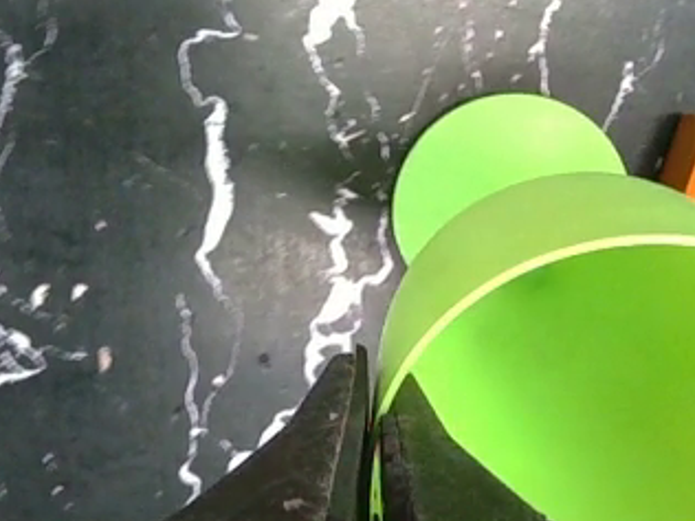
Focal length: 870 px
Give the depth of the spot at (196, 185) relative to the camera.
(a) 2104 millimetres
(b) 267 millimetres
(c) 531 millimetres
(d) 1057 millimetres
b
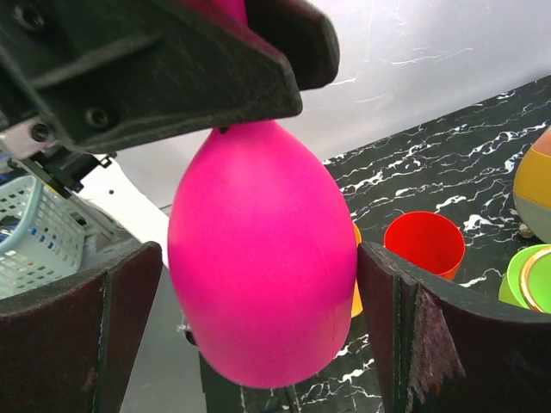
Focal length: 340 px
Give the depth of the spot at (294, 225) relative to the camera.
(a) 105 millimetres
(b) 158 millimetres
a
